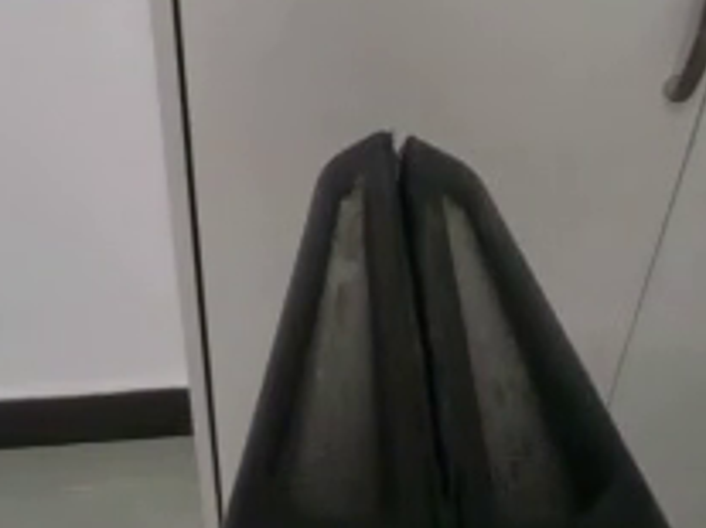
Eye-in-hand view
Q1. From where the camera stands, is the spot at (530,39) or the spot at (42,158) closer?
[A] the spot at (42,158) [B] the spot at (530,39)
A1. B

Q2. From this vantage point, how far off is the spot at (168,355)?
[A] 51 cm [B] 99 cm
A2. B

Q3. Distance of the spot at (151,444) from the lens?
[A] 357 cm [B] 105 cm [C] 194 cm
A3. B

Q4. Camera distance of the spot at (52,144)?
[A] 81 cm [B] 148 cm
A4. A

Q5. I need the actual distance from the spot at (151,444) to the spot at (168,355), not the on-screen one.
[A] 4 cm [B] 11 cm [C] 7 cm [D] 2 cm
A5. B

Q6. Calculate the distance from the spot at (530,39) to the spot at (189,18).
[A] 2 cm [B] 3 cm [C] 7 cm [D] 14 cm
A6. D

